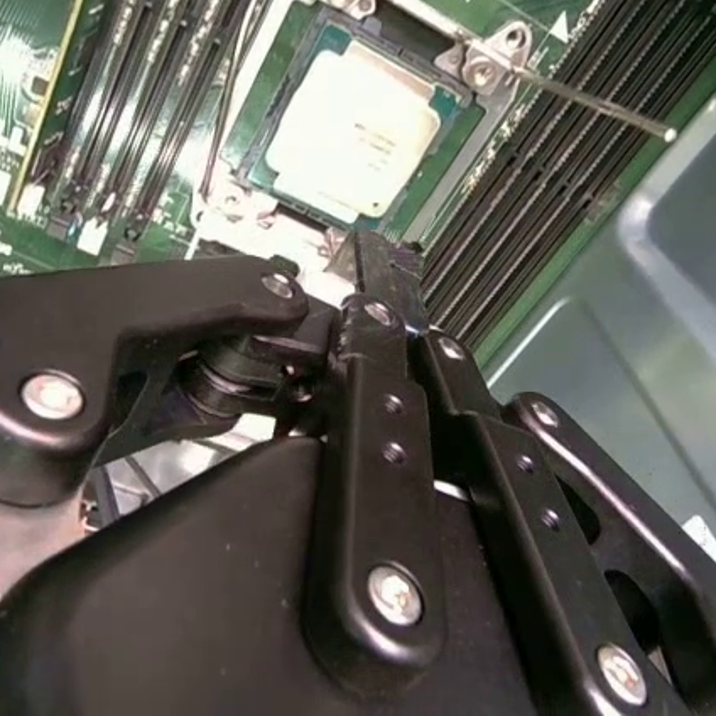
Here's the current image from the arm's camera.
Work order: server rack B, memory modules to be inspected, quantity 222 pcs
(1) The chip seen at (358,124) width?
Solution: 4.3 cm
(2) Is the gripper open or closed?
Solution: The gripper is closed, with its fingertips together.
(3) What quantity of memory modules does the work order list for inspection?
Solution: The work order lists 222 pcs.
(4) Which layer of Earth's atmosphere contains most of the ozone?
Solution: The stratosphere
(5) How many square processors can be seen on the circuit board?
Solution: There is one processor in view.
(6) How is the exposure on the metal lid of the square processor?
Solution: Very bright, nearly washed out
